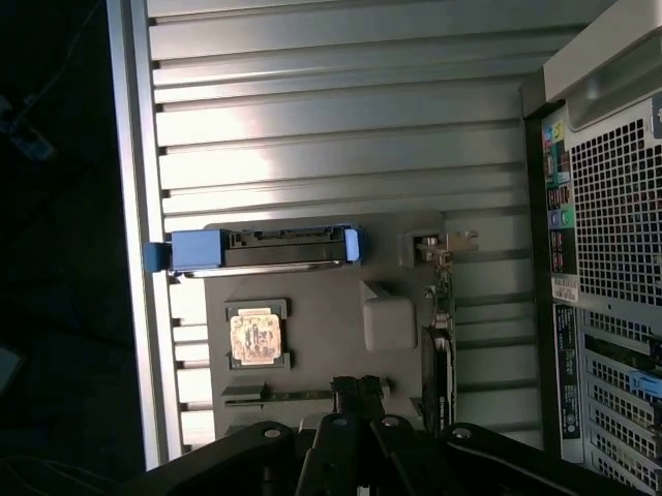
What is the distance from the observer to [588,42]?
0.254m

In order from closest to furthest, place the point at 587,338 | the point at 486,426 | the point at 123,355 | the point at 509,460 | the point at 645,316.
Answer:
the point at 509,460 → the point at 645,316 → the point at 587,338 → the point at 486,426 → the point at 123,355

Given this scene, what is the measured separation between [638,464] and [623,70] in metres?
0.268

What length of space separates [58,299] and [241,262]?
123.4cm

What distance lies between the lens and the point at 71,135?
118.9cm

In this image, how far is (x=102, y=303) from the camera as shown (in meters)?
1.178

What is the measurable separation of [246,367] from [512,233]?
10.44 inches

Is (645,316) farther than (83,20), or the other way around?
(83,20)

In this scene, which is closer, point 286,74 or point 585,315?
point 585,315

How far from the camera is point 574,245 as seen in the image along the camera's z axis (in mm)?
312

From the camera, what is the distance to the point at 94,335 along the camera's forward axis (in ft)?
3.888

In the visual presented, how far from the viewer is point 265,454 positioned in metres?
0.091

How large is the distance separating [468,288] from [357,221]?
0.118 metres

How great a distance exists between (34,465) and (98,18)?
4.512 feet

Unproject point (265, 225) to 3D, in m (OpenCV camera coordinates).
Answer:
(-0.058, -0.025, 0.367)

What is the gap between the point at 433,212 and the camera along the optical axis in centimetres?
36.3

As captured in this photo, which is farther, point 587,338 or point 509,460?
point 587,338

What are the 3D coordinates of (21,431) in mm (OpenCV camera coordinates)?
(-941, 544, 1228)

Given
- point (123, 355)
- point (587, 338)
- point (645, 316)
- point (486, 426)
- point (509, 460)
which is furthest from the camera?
point (123, 355)

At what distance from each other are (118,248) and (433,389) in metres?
1.119

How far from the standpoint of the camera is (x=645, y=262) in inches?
9.45

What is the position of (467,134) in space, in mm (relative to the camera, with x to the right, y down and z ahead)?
(123, -106, 365)

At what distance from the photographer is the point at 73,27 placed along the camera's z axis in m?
1.208
